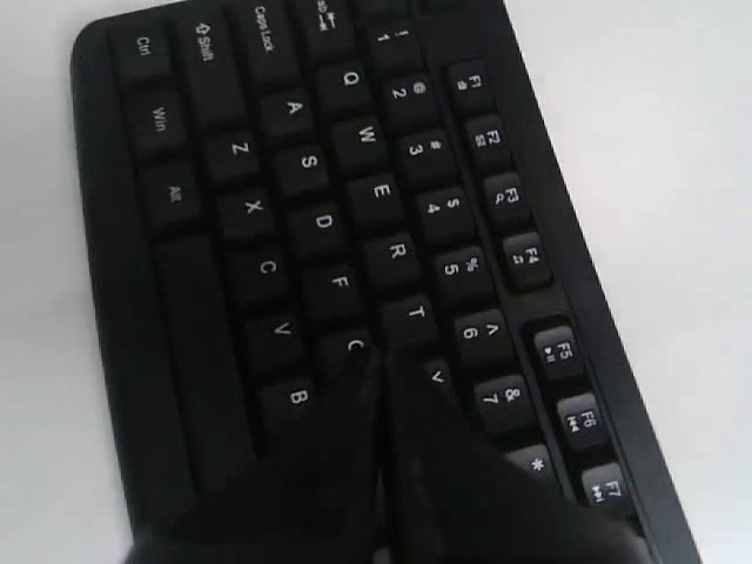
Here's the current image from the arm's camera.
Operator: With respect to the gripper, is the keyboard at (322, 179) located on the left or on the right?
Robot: left
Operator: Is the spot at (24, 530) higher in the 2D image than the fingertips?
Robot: no
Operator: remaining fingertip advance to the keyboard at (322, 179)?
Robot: ~7.2cm
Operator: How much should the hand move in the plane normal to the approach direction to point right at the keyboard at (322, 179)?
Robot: 1.7cm to the left, 3.5cm up
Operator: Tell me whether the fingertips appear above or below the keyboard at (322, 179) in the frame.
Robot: below
